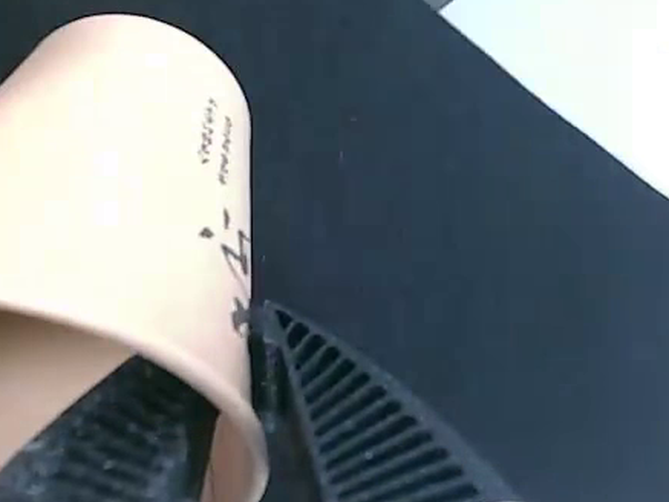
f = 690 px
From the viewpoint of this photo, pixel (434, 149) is 43.6 cm away.
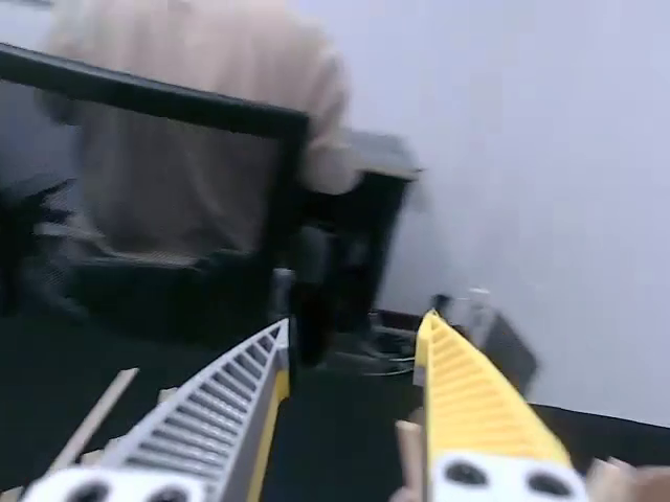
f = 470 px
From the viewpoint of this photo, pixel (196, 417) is 9.1 cm away.
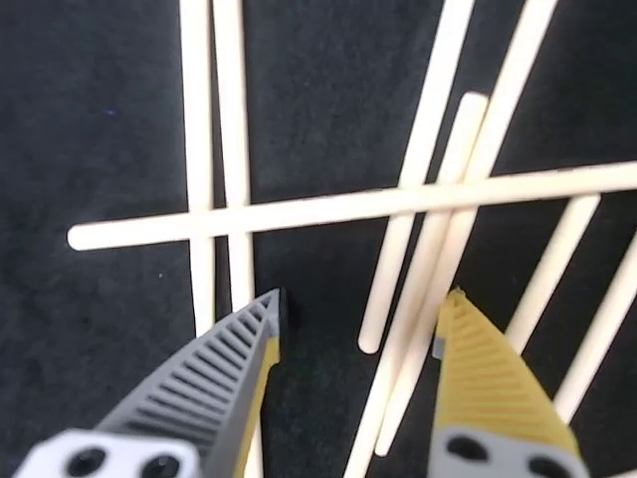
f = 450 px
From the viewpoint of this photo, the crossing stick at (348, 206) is 10.4 cm away.
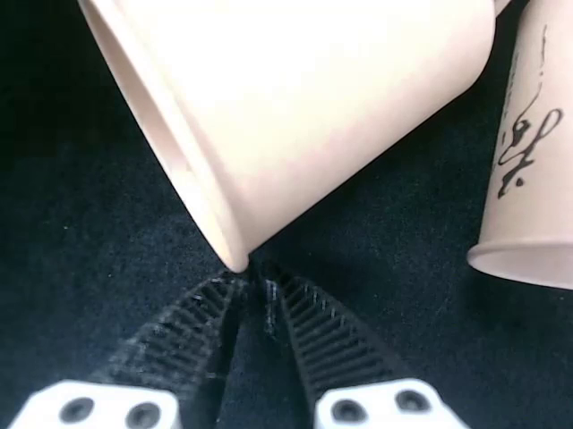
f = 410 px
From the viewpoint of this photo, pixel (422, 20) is 10.3 cm away.
